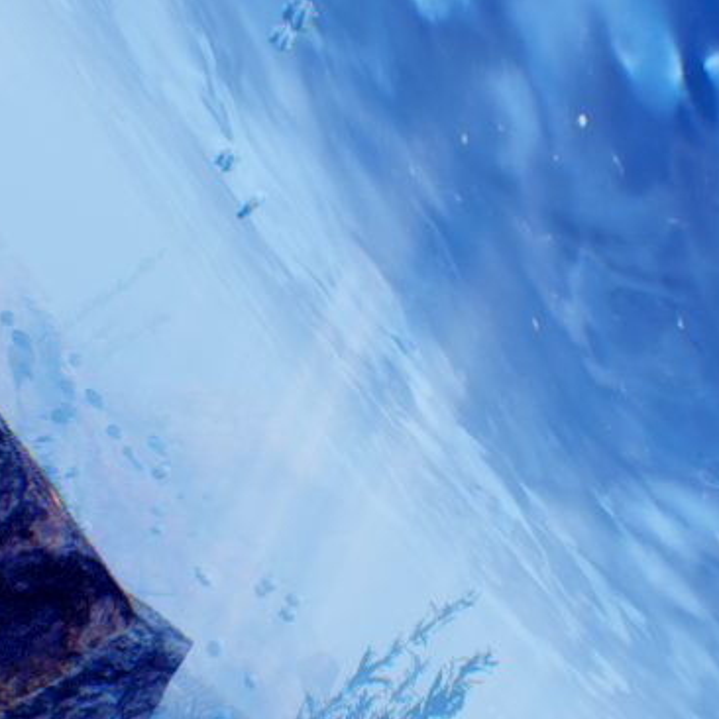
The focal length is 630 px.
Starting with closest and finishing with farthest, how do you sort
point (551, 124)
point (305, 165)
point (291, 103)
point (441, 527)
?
1. point (551, 124)
2. point (291, 103)
3. point (305, 165)
4. point (441, 527)

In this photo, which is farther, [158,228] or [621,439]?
[158,228]

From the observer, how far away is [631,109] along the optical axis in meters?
8.20

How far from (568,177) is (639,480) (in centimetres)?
722

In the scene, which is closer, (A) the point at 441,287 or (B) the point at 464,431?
(A) the point at 441,287

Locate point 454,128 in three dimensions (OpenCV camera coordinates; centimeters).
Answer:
(167, -394, 1157)

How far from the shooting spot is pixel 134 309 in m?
55.8

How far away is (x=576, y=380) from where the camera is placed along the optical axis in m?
13.3

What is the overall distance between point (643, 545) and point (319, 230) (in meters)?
13.7

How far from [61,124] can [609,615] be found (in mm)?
76857

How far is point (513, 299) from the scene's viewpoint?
13.5 m

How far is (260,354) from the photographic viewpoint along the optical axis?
5900 centimetres

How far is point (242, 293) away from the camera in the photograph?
4402 centimetres

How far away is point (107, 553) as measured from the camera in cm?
2201

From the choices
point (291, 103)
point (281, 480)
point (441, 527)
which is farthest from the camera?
point (281, 480)

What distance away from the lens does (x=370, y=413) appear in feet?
111

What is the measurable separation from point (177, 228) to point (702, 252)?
46.4 metres

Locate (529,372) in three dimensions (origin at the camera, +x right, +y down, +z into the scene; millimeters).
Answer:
(4019, 379, 14897)

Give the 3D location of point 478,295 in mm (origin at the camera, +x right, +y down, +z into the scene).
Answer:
(2736, -1374, 14704)

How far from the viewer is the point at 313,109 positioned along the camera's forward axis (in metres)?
16.0

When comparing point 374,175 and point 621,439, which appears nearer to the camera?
point 621,439

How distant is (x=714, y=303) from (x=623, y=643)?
700 inches

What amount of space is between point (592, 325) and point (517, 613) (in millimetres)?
28778
